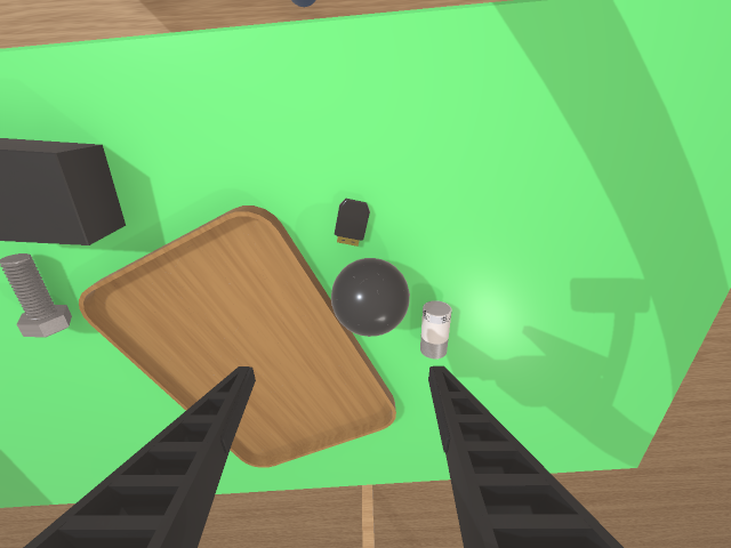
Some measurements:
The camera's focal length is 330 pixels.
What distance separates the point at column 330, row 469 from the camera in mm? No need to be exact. 436
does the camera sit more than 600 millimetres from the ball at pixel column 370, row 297 No
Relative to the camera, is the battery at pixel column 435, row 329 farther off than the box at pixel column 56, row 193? Yes
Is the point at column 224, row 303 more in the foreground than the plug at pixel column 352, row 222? No
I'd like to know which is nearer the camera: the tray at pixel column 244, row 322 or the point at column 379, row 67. point at column 379, row 67
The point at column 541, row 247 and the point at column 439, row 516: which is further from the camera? point at column 439, row 516
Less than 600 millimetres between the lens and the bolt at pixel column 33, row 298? Yes
